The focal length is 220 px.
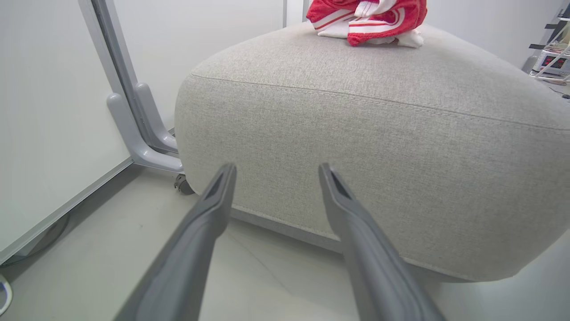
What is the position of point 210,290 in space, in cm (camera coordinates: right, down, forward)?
(-13.5, 24.7, 38.4)

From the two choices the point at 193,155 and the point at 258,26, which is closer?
the point at 193,155

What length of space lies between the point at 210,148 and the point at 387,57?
10.85 inches

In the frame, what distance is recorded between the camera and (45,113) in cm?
37.0

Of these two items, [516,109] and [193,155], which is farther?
[193,155]

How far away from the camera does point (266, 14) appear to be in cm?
112.5

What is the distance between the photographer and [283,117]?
0.873 feet

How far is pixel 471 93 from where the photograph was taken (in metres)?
0.225

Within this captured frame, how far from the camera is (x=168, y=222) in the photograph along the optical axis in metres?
0.499

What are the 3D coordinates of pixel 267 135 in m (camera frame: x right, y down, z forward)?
(-0.023, -0.023, 0.279)

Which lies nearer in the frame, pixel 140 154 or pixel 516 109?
pixel 516 109

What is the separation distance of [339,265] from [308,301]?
9.2 centimetres

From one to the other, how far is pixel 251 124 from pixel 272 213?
0.155 metres

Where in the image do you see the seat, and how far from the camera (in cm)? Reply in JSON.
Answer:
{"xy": [356, 134], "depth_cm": 24.3}

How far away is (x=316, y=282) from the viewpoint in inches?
15.78

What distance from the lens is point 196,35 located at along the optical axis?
0.689m

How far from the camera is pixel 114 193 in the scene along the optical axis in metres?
0.562

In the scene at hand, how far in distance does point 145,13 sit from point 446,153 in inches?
26.78
